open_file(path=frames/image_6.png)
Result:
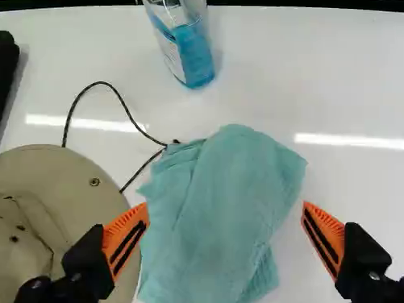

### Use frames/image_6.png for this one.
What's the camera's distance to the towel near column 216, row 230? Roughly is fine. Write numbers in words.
Twenty-two centimetres

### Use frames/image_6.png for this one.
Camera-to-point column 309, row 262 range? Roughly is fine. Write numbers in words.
Twenty-two centimetres

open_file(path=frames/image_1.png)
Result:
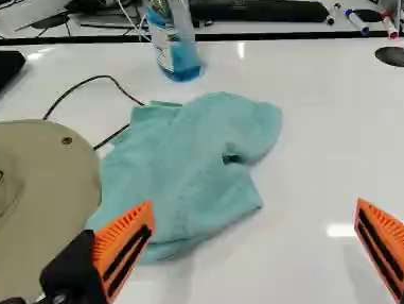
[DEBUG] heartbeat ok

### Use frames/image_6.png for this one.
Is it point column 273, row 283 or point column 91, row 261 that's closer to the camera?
Point column 91, row 261

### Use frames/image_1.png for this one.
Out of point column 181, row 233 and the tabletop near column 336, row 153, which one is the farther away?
The tabletop near column 336, row 153

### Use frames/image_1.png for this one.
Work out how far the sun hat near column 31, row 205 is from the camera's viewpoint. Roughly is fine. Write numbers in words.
Thirty centimetres

